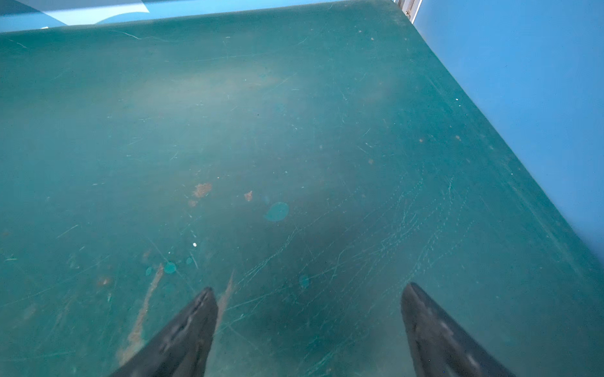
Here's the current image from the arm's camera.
point x=476, y=345 ↔ point x=165, y=353 distance (inches) ... 3.5
lens-to-point x=463, y=134 distance (inches) ... 8.6
3D distance between point x=132, y=31 and point x=428, y=281 (inches) ... 17.3
point x=476, y=345 camera range (inches) ... 2.6
true distance point x=450, y=310 to point x=182, y=38 (inches) ... 15.6
farther object (point x=182, y=38 | point x=450, y=310) ... point x=182, y=38
closer to camera (point x=428, y=281 vs point x=132, y=31) ... point x=428, y=281
point x=165, y=353 depth estimate (inches) ... 2.6
